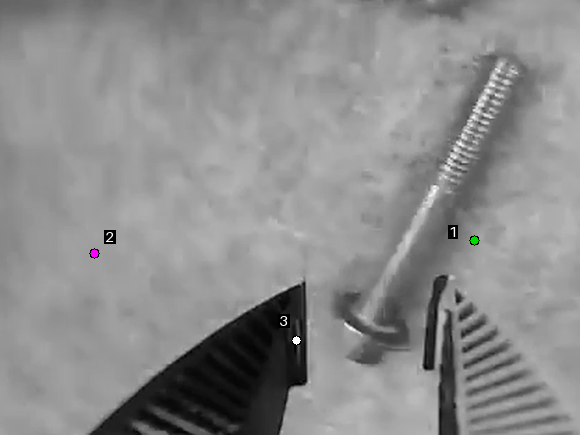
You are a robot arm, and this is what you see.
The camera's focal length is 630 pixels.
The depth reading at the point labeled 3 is 11.8 centimetres.
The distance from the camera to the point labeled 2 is 16.4 centimetres.
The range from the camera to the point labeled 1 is 14.0 centimetres.
